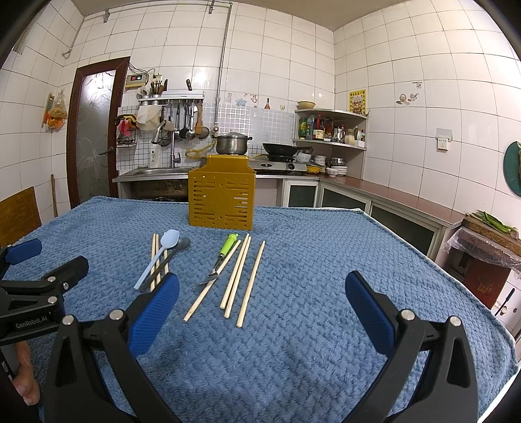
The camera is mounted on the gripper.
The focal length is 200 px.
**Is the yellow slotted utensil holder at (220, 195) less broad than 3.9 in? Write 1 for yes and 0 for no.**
0

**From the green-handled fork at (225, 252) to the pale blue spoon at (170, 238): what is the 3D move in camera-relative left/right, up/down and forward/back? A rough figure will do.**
Left by 4 in / up by 1 in / forward by 1 in

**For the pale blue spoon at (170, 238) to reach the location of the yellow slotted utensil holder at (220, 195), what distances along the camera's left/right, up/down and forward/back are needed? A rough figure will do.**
Right by 3 in / up by 3 in / forward by 3 in

